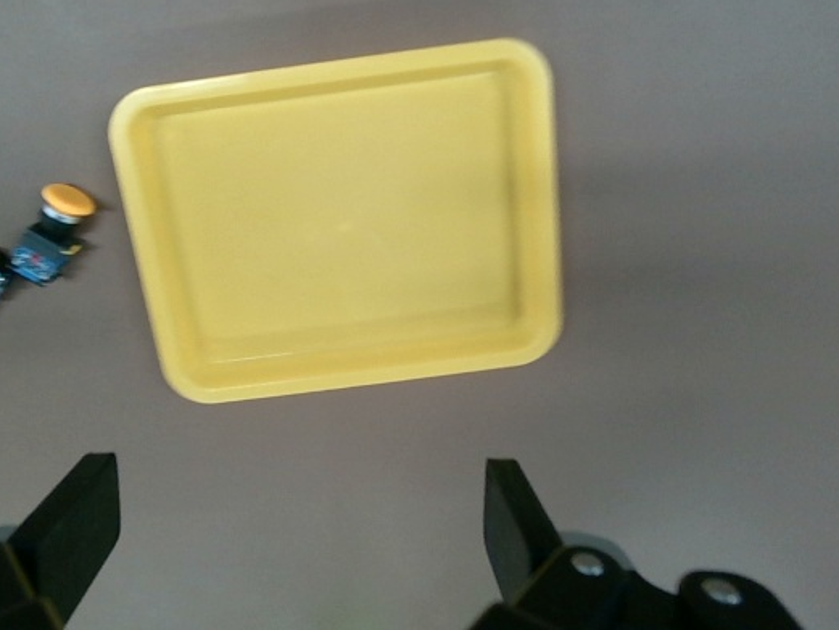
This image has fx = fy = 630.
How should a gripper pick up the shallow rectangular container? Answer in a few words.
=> Grasp its rim, keeping it level.
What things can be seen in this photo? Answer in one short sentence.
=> A yellow tray, a small dark object with an orange round top, and black gripper fingers are on view over a grey surface.
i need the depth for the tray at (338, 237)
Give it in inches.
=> Close to 20.5 in.
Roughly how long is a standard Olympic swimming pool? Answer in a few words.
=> 50 metres
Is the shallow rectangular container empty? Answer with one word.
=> Yes
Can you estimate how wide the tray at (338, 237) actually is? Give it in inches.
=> Maybe 13.2 in.
